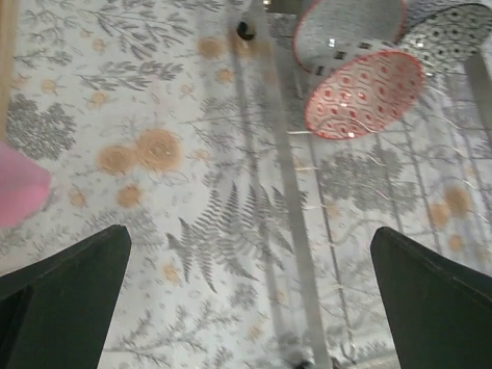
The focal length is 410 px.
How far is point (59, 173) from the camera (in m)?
0.369
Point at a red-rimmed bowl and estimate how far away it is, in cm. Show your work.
Position in the image: (367, 84)
Endpoints: (305, 106), (422, 71)
Span in pixels = √((422 - 305)² + (106 - 71)²) = 122 px
True span ≈ 11.5 cm
Distance = focal length · true span / span in pixels = 410 · 11.5 / 122 = 38.6 cm
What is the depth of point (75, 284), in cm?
10.4
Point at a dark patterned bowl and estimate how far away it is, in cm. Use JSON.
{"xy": [448, 25], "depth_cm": 42.5}
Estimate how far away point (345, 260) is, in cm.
42.9
